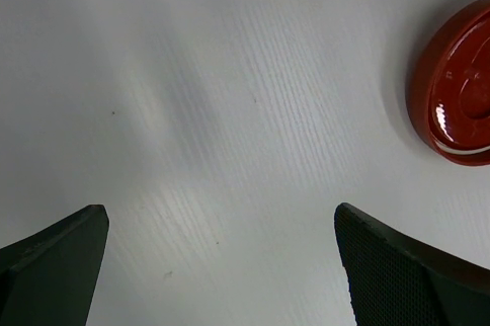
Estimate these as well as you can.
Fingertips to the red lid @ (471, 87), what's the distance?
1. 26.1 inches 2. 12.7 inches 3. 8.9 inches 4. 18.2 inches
3.
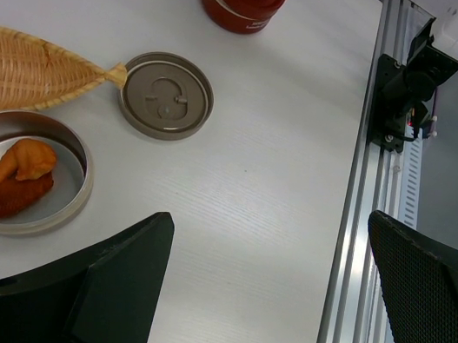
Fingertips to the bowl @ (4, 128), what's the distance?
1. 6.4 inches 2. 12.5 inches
2.
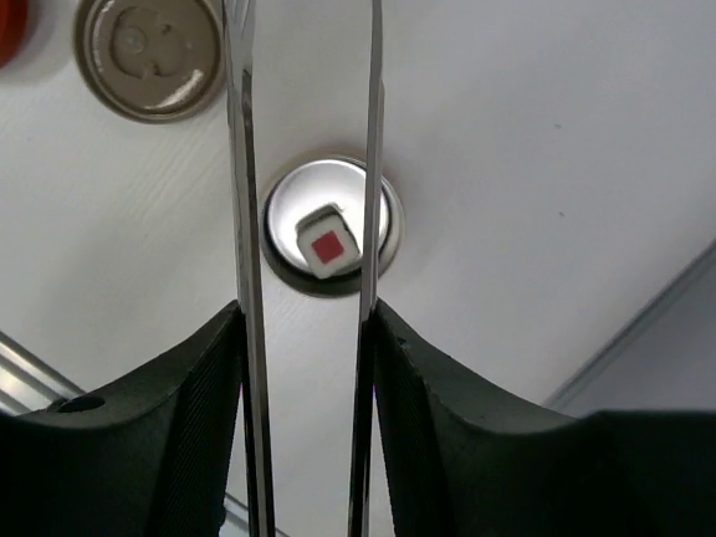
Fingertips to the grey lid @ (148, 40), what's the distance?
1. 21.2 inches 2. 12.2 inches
2.
